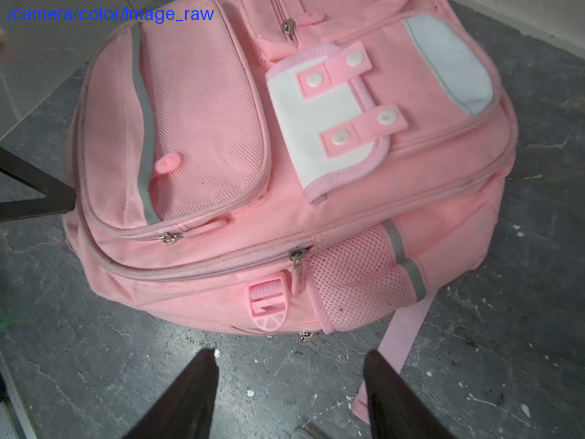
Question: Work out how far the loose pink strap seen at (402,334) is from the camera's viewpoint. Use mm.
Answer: 240 millimetres

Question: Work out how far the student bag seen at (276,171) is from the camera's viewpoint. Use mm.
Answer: 185 millimetres

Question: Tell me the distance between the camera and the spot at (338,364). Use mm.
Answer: 242 millimetres

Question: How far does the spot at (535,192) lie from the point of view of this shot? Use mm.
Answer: 255 millimetres

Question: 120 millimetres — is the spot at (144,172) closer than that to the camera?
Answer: No

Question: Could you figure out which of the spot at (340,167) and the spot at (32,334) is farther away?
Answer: The spot at (32,334)

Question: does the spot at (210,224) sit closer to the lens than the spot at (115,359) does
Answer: Yes

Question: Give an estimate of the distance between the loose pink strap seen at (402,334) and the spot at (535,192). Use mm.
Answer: 195 millimetres

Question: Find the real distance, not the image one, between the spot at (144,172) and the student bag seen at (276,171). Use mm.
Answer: 104 millimetres

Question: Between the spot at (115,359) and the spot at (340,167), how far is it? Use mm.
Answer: 313 millimetres

